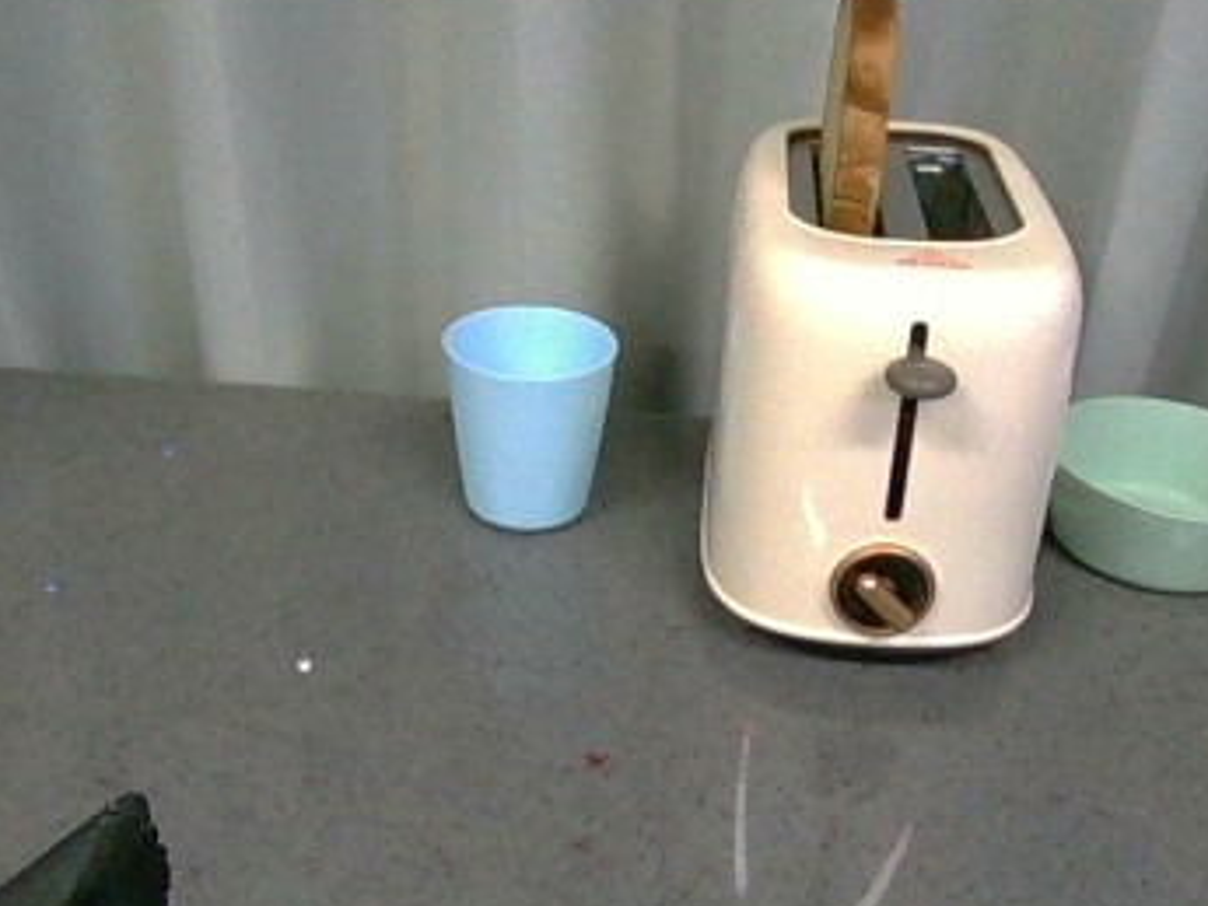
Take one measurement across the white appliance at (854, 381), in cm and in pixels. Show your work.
Real size ≈ 12.5 cm
Endpoints: (724, 368), (1066, 404)
Apparent size = √((1066 − 724)² + (404 − 368)²) = 344 px
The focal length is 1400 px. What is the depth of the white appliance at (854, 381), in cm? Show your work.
Distance = focal length × real size ÷ apparent size = 1400 × 12.5 ÷ 344 = 50.9 cm
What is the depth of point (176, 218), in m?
0.740
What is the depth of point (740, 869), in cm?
46.6
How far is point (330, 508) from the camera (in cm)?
66.9
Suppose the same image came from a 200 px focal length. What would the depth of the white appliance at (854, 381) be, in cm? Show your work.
Distance = focal length × real size ÷ apparent size = 200 × 12.5 ÷ 344 = 7.3 cm
